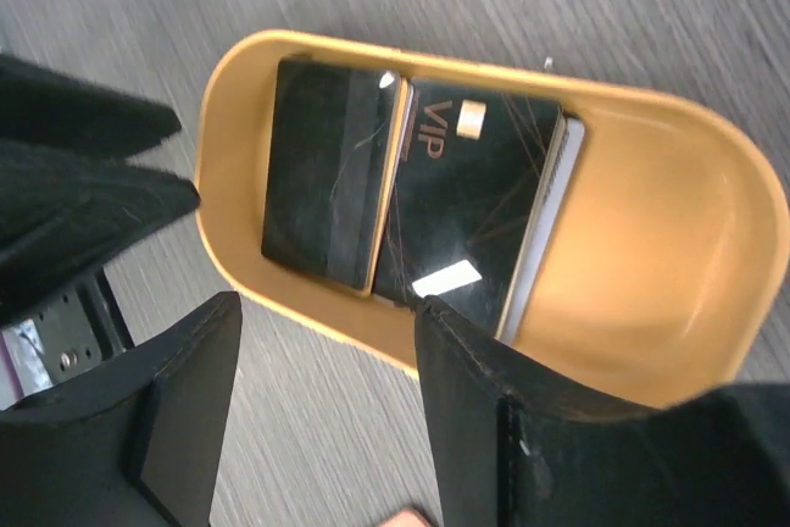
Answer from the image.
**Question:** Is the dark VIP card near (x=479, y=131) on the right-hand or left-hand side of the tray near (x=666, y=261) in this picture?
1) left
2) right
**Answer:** 1

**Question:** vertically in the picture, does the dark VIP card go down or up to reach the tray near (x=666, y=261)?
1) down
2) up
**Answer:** 1

